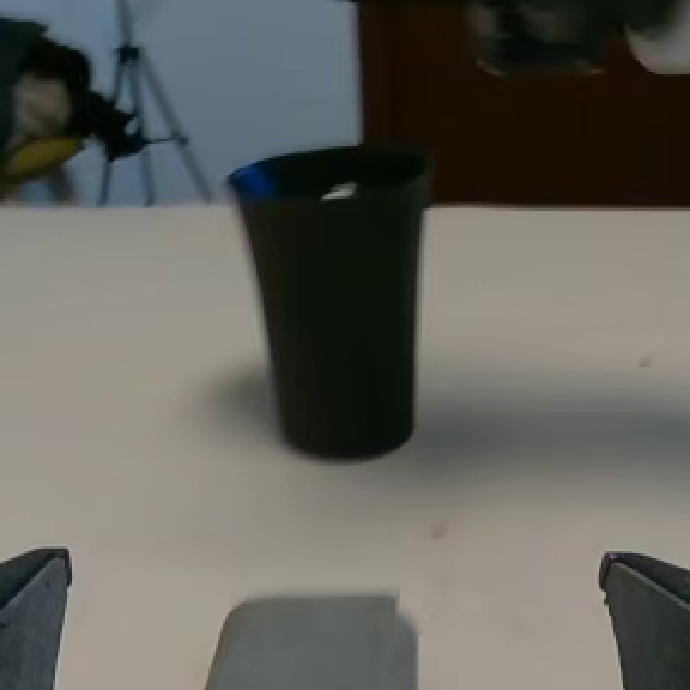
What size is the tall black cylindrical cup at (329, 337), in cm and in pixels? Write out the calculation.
Physical span ≈ 12.9 cm
Edge pixels: (329, 149), (329, 456)
Span in the image = 456 − 149 = 307 px
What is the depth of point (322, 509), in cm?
36.9
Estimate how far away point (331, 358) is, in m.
0.368
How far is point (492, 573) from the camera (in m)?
0.321
